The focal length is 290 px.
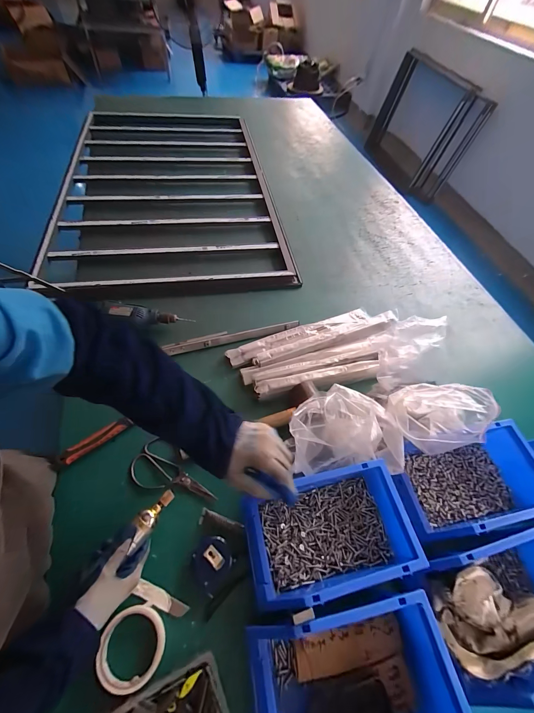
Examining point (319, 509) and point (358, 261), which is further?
point (358, 261)

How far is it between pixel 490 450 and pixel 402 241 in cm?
76.3

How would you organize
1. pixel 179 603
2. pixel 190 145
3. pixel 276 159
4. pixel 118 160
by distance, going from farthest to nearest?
pixel 276 159, pixel 190 145, pixel 118 160, pixel 179 603

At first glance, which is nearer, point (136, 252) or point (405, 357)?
point (405, 357)

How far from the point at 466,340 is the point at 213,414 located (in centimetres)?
80.1

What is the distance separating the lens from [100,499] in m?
0.545

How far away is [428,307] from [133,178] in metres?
1.142

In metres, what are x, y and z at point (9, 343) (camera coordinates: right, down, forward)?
(-0.244, -0.012, 0.276)

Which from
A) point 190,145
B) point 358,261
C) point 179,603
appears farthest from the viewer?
point 190,145

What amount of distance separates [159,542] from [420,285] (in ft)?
3.189

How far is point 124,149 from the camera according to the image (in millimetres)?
1187

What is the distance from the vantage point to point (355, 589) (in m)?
0.402

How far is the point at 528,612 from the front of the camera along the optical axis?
0.406 meters

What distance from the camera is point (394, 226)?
110.1 centimetres

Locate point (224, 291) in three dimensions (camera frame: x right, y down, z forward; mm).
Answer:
(-122, -187, 843)

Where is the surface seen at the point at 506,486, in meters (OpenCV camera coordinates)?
(0.469, 0.255, 0.568)

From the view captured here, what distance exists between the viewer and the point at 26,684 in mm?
317

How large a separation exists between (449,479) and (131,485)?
62.8cm

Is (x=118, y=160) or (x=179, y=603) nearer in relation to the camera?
(x=179, y=603)

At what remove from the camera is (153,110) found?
1400 mm

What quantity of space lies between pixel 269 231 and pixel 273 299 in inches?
11.89

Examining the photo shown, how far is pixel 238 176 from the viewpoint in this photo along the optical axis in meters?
1.180

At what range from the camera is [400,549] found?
480 millimetres
